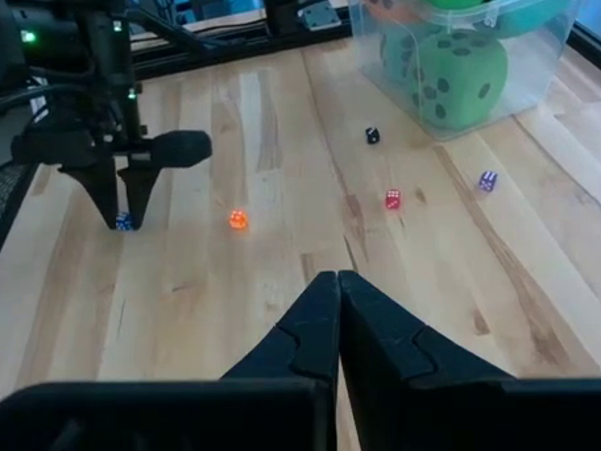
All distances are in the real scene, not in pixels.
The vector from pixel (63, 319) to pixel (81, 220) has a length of 5.1 inches.
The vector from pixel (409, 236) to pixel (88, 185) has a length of 12.3 inches.
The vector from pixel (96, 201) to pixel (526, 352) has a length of 16.1 inches.
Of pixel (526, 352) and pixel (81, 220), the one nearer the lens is pixel (526, 352).
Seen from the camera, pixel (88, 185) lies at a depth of 16.6 inches.
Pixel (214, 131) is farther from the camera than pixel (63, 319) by 6.5 inches.
